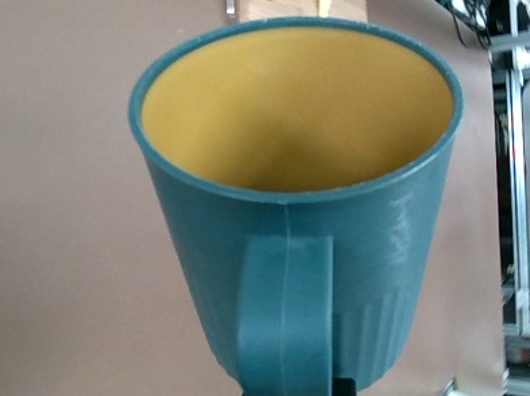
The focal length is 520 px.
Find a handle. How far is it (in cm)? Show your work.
Pixel: (285, 286)
Endpoints: (238, 356), (330, 357)
Apparent span = √((330 − 238)² + (357 − 356)²) = 92 px
Real span ≈ 1.7 cm
Distance = focal length × real span / apparent span = 520 × 1.7 / 92 = 9.6 cm
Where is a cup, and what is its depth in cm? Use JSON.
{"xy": [294, 136], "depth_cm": 17.1}
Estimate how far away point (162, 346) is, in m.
0.492
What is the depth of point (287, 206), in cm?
10.2
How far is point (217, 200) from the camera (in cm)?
10.5
